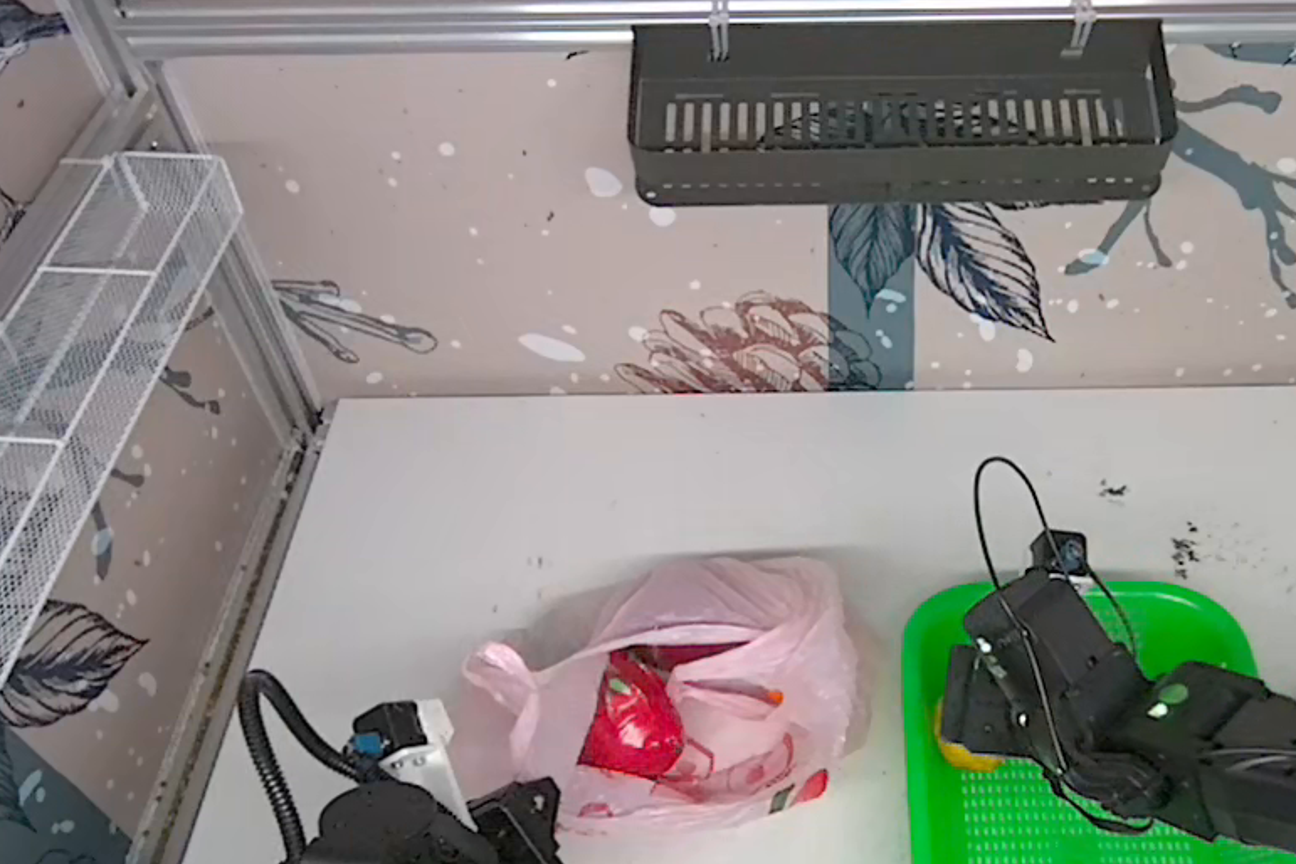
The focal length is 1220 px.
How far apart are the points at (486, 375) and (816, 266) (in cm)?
37.0
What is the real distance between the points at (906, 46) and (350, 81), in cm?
47.0
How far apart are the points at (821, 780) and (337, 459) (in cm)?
66.3
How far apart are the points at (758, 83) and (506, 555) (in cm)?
47.8
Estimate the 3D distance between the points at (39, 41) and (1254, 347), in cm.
109.5
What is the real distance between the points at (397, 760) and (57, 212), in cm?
49.9
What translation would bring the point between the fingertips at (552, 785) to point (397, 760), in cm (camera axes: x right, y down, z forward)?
-6.7, -3.9, -10.6
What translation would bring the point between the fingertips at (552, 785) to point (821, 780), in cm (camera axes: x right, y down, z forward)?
18.0, 0.6, 4.3
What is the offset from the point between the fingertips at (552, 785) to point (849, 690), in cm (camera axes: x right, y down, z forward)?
20.0, -5.6, 5.2
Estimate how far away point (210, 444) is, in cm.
115.7
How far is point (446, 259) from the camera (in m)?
1.162
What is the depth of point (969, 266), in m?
1.191
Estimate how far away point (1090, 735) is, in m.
0.659
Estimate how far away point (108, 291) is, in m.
0.900
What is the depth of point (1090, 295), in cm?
122.0
